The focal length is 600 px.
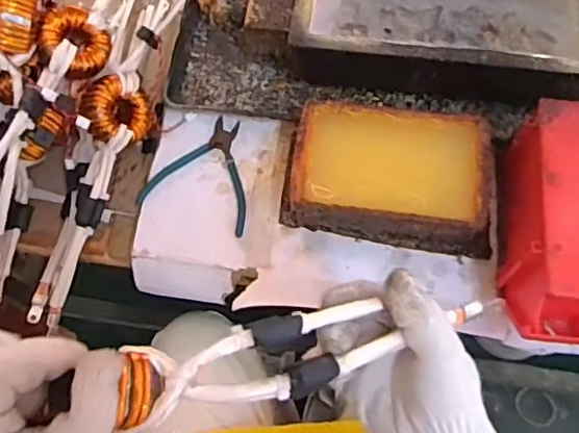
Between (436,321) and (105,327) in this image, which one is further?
(105,327)

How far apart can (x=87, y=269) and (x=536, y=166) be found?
87.5 cm

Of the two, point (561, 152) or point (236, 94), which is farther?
point (236, 94)

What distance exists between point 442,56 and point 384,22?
77 mm

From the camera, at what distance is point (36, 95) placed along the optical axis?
621 millimetres

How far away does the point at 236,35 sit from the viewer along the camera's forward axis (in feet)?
2.58

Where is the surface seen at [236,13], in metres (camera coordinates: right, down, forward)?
(-0.064, -0.249, 0.730)

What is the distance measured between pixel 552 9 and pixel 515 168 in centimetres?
20.0

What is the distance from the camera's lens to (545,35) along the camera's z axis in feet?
2.17

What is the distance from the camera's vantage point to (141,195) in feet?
2.28

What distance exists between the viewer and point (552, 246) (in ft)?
1.74

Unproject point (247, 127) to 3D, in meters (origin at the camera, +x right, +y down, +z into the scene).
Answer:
(-0.051, -0.108, 0.726)

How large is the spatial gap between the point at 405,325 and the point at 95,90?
463 millimetres

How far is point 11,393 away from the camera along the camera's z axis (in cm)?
27.8

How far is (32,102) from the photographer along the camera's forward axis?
61.2 centimetres

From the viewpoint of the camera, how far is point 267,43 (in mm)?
715

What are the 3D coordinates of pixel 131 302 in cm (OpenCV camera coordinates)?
(-31.6, 17.2, 119.7)

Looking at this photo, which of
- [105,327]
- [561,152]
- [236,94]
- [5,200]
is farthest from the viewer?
[105,327]

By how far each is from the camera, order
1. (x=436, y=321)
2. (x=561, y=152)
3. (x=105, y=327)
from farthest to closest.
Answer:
(x=105, y=327), (x=561, y=152), (x=436, y=321)

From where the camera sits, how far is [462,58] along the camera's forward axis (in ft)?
2.15

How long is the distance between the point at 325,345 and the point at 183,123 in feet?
1.44

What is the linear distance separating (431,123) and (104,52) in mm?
376

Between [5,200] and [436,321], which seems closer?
[436,321]
